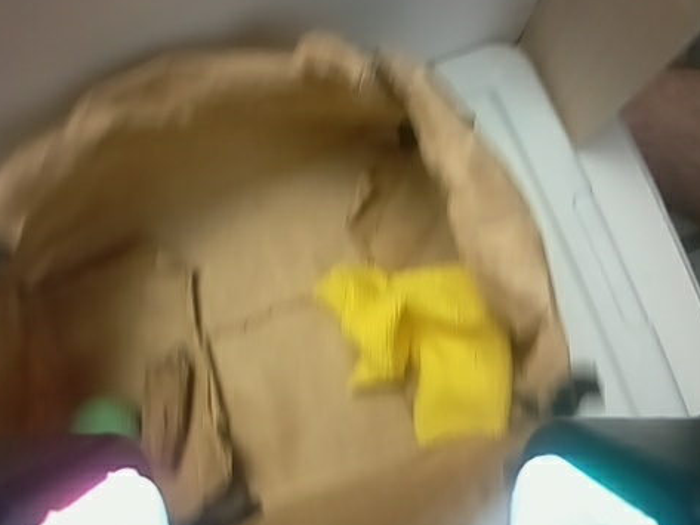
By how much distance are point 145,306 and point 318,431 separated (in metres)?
0.121

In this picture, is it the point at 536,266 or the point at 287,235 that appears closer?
the point at 536,266

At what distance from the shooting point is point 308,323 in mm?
274

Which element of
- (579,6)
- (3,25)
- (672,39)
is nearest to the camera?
(3,25)

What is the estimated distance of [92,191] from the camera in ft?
0.776

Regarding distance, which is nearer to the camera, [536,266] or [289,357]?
[536,266]

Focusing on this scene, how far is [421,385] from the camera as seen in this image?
254 mm

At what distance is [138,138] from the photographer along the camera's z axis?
21.2 centimetres

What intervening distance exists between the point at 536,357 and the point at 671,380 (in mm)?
159

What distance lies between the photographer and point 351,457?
0.260m

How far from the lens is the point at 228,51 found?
221mm

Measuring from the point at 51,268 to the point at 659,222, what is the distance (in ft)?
1.147

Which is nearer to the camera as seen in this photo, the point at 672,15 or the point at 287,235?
the point at 672,15

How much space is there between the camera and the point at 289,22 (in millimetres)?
220

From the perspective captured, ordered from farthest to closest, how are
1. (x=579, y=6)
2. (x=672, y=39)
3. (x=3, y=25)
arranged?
(x=579, y=6) → (x=672, y=39) → (x=3, y=25)

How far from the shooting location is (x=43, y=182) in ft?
0.595

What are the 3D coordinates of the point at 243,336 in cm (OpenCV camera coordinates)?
(-6.0, 4.1, 27.1)

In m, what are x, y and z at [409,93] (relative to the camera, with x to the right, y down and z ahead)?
(0.020, -0.058, 0.171)

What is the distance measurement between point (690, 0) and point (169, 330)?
0.924ft

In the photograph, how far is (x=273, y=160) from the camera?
0.278 meters

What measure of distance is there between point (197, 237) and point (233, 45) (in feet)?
0.358

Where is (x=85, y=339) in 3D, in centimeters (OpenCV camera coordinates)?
(-15.2, 4.4, 26.7)

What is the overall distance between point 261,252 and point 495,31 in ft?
0.607
